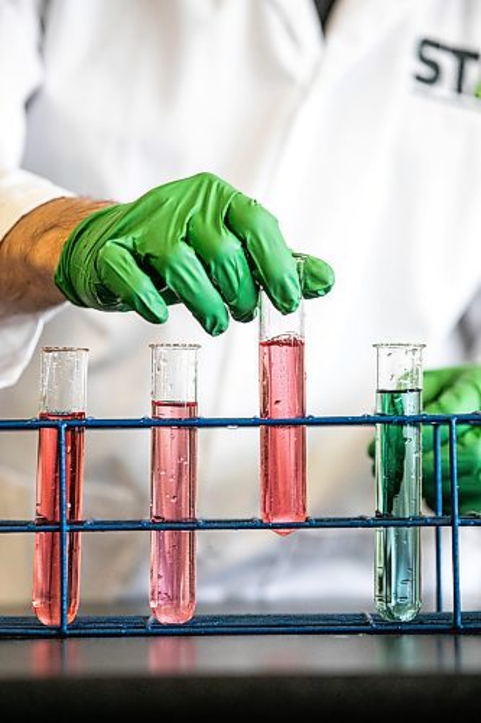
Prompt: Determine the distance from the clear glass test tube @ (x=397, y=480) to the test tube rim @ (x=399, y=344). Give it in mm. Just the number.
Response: 74

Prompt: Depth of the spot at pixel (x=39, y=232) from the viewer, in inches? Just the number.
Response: 45.4

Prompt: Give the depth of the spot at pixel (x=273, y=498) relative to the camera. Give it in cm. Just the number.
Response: 96.6

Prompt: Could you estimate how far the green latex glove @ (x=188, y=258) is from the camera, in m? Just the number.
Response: 0.993

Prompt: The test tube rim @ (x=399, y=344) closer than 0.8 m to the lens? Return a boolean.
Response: False

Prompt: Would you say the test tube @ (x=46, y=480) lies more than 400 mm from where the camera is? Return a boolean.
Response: True

